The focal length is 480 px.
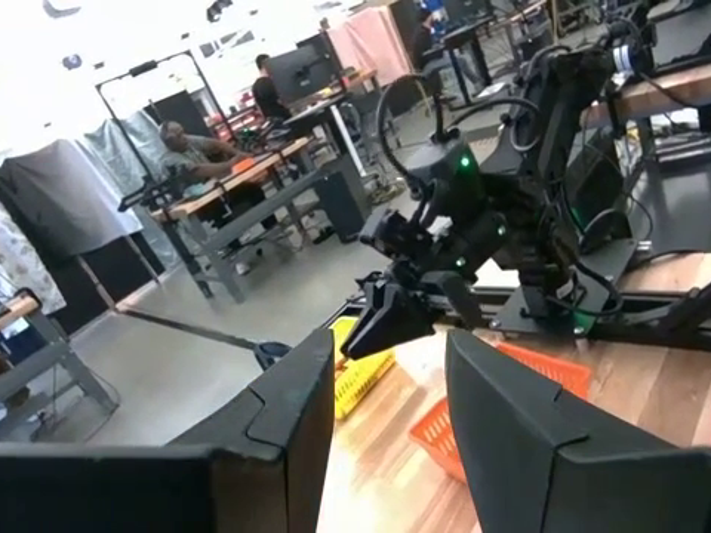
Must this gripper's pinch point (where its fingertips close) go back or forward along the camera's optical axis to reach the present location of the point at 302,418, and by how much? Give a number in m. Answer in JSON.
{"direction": "back", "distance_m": 0.045}

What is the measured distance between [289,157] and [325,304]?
1.42 meters

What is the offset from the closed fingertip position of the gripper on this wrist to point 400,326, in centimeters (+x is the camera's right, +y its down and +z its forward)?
(3.2, 3.5, 33.0)

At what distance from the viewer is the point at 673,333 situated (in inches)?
19.26

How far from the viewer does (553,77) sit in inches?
21.10

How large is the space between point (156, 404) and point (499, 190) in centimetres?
279.5

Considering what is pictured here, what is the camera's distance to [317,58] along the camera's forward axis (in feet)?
14.49

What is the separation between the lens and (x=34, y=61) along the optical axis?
4.01m

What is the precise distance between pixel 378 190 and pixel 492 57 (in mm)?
2500

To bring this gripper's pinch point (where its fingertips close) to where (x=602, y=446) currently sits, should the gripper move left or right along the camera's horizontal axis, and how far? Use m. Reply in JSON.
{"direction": "right", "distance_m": 0.021}

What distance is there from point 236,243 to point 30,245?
1.66m

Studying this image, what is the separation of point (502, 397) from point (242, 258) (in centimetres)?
428.6

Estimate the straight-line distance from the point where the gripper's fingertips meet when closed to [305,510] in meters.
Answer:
0.05

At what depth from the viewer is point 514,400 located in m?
0.07

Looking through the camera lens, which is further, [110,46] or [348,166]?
[110,46]

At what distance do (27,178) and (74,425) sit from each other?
83.79 inches

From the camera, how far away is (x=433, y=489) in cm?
47.2

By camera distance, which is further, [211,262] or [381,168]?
[381,168]

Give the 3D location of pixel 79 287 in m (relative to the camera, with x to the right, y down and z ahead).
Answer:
(-2.665, 0.206, 4.569)

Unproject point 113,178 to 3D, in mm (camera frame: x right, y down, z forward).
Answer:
(-2060, -749, 4041)

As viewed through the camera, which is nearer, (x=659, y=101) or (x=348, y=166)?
(x=659, y=101)

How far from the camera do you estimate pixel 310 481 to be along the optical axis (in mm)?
73

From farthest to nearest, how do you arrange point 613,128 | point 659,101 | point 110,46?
point 110,46, point 613,128, point 659,101

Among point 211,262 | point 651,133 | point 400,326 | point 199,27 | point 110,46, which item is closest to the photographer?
point 400,326

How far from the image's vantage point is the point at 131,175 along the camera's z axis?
404.9cm

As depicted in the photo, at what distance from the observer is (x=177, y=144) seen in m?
3.74

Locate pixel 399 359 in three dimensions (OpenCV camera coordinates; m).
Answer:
(0.062, 0.133, 0.690)
